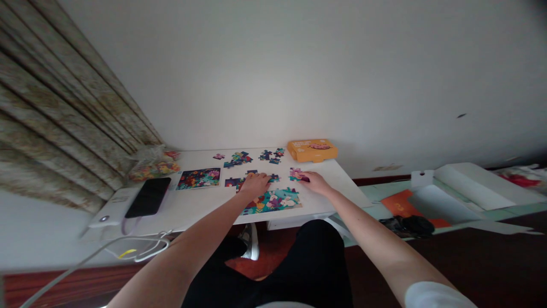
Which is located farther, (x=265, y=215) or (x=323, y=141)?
(x=323, y=141)

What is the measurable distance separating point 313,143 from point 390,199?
0.584 meters

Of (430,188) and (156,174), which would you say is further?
(430,188)

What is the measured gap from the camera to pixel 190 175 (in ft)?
1.828

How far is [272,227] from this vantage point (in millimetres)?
752

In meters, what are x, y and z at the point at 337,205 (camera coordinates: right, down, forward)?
(0.197, 0.202, 0.394)

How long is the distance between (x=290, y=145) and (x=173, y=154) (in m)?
0.568

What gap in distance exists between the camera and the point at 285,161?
0.658m

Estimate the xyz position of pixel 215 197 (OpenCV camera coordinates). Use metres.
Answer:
(-0.206, 0.212, 0.490)

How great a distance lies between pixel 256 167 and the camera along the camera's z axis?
0.617 meters

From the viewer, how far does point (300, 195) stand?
502 millimetres

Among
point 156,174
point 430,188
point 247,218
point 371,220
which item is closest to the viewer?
point 371,220

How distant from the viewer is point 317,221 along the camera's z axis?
634 millimetres

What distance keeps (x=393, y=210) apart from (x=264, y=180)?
2.561 ft

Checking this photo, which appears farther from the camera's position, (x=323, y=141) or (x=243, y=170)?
(x=323, y=141)

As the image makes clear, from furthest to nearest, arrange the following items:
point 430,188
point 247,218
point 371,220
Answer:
point 430,188 > point 247,218 > point 371,220

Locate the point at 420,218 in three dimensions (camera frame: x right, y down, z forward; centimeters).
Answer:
(52.6, 30.1, 47.0)

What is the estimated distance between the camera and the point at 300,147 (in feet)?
2.190

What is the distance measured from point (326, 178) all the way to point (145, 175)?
73.9 centimetres

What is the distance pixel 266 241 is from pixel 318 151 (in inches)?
60.24

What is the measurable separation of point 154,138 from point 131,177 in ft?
0.743

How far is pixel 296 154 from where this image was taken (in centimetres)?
63.4

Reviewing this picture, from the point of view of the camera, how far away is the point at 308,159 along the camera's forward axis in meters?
0.651
